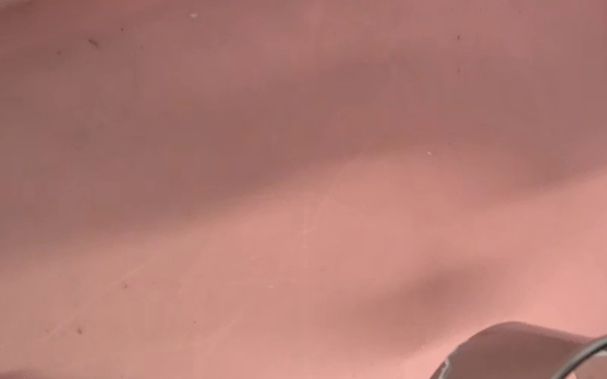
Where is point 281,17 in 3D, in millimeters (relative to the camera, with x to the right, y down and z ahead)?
(-4, -49, 178)

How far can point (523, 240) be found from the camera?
187 millimetres

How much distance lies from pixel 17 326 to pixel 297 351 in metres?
0.078

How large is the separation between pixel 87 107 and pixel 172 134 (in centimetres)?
2.2

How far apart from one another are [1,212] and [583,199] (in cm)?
19.2

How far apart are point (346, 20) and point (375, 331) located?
0.326ft

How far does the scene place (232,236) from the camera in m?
0.177

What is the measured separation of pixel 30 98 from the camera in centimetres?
17.3

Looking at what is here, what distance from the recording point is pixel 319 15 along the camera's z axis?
179mm

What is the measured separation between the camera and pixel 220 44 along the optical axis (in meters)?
0.177

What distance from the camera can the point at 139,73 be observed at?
0.175 meters

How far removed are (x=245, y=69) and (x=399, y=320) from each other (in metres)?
0.093

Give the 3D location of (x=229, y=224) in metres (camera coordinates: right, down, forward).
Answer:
(-0.021, 0.011, 0.177)

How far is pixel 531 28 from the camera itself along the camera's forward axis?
18.4cm

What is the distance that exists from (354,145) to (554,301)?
100 millimetres

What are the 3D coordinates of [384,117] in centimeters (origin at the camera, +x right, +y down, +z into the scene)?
(2.9, -2.3, 18.1)

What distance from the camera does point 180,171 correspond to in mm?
176

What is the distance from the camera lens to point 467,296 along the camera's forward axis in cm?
18.5
